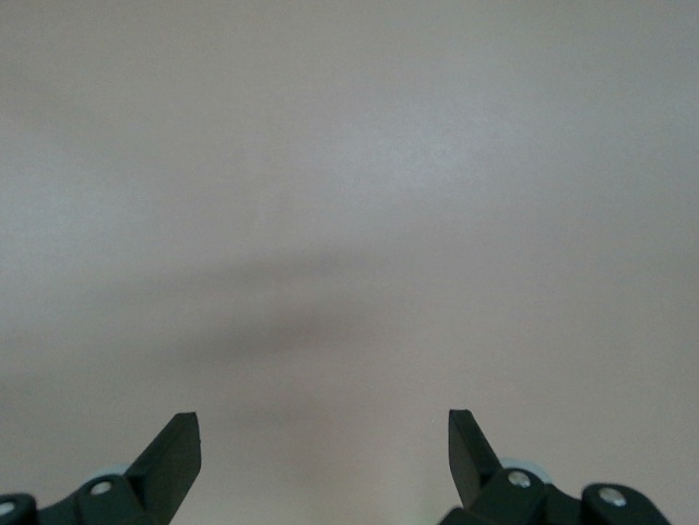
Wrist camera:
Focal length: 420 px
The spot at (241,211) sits 61.0 centimetres from the camera.
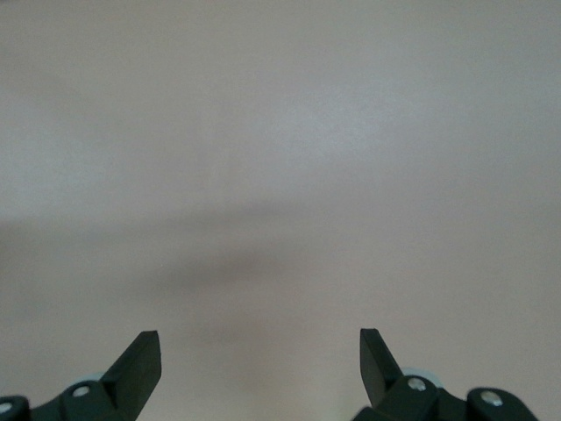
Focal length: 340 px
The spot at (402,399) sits 9.9 centimetres from the camera.
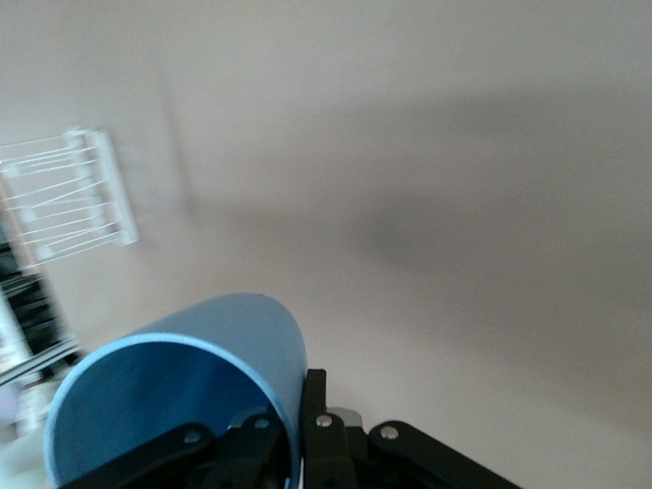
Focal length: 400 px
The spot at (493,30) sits 30.9 centimetres from the camera.
